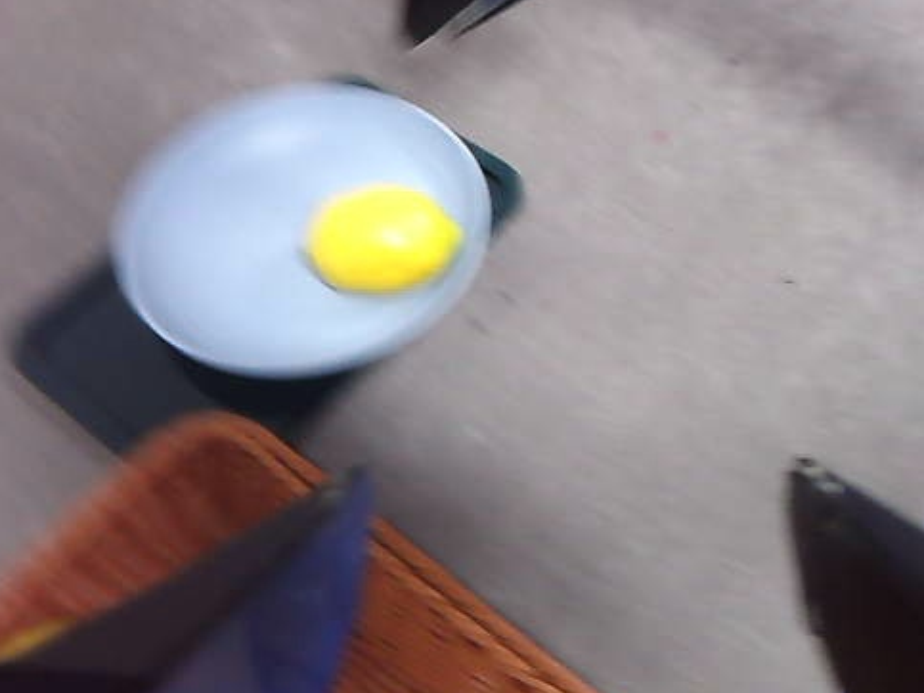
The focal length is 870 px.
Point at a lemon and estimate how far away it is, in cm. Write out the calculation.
Pixel: (385, 238)
Edges: (307, 239), (462, 239)
Size in pixels = 462 − 307 = 155 px
Physical size ≈ 8.2 cm
Distance from the camera = focal length × physical size ÷ size in pixels = 870 × 8.2 ÷ 155 = 46.0 cm
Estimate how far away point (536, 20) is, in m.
0.64
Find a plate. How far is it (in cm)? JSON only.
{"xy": [213, 278], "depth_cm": 49.9}
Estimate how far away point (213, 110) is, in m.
0.59
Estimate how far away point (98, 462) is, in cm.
44.6
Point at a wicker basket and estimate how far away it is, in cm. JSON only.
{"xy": [167, 554], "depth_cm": 39.4}
